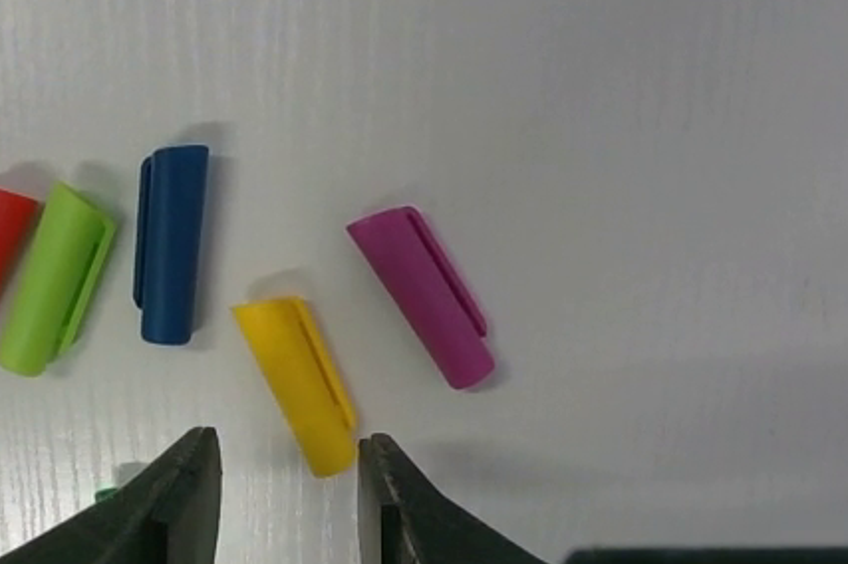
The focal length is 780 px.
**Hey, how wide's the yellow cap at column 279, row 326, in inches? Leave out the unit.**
0.6

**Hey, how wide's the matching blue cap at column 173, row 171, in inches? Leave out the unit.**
0.5

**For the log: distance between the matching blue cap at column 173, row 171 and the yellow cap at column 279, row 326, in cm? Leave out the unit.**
3.8

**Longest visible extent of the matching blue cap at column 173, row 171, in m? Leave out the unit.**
0.041

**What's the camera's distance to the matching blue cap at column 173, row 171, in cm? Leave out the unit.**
15.9

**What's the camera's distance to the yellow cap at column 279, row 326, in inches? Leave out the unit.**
6.6

